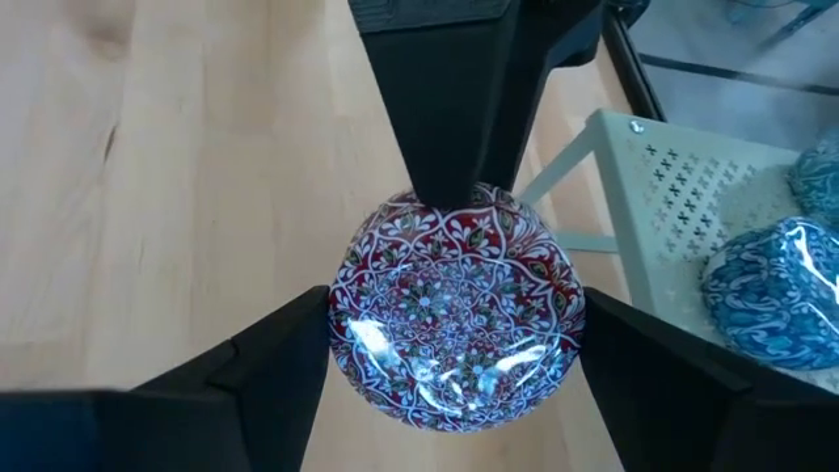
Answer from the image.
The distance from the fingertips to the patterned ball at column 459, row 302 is 0.5 in.
